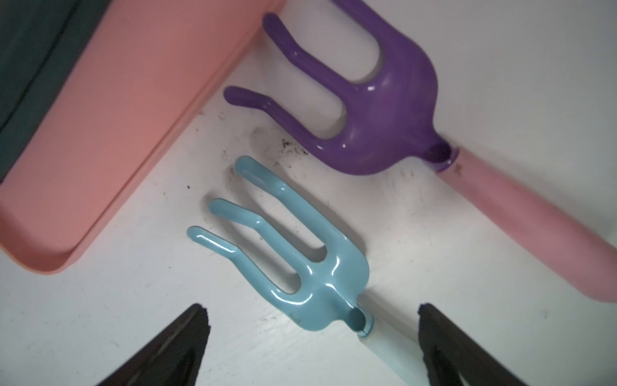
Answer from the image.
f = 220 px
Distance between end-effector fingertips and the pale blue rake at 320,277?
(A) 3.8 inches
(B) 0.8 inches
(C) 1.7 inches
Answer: C
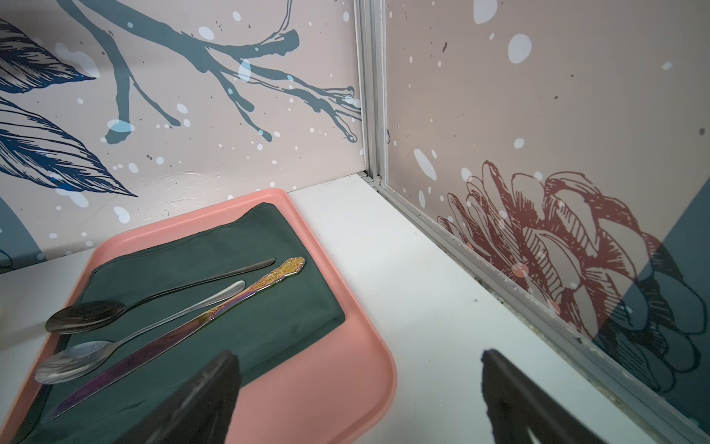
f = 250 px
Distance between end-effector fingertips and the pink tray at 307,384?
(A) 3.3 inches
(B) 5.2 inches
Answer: B
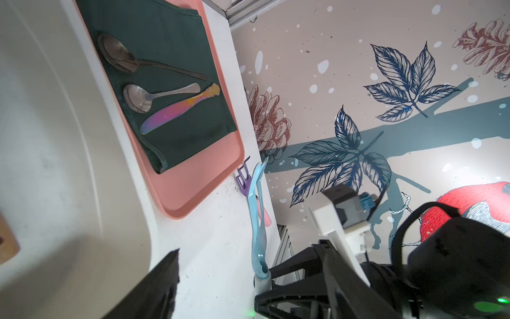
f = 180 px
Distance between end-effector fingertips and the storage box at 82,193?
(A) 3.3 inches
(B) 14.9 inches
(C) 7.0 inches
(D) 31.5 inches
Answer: C
